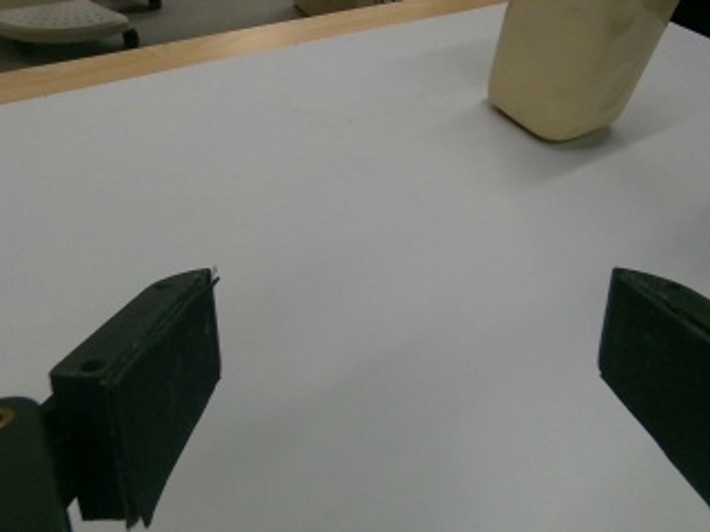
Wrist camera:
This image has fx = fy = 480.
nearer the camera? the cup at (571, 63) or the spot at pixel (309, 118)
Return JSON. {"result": "cup at (571, 63)"}
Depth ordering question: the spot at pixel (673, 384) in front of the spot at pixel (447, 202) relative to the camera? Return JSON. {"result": true}
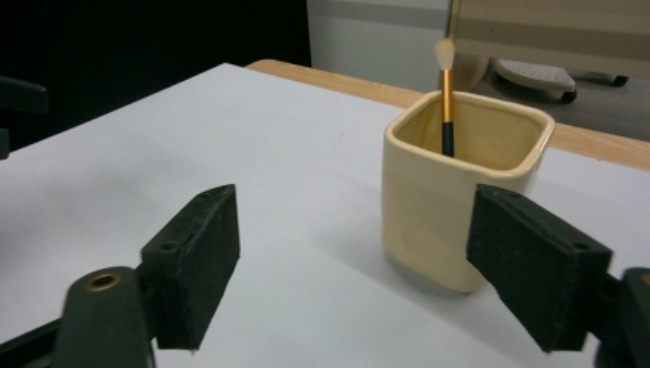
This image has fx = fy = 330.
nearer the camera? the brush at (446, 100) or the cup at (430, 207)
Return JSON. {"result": "cup"}
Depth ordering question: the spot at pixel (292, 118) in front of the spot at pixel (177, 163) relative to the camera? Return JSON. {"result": false}
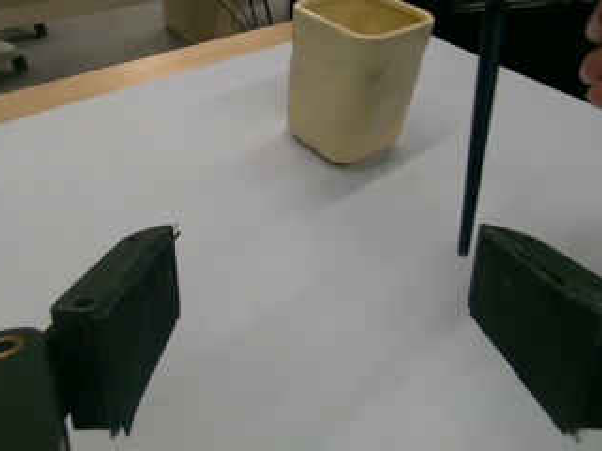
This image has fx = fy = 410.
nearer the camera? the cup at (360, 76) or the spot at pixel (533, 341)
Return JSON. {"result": "spot at pixel (533, 341)"}
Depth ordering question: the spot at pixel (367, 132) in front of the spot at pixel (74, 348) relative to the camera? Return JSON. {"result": false}
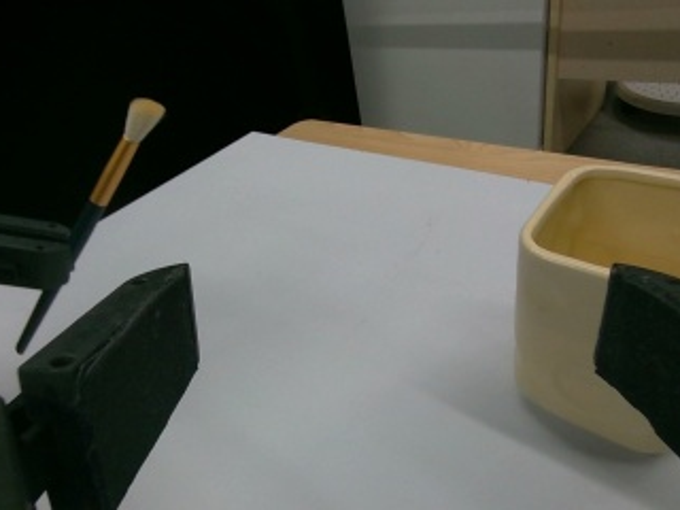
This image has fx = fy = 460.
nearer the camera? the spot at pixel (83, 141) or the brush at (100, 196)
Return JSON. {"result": "brush at (100, 196)"}
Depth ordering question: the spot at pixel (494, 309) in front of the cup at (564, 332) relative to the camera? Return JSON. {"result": false}
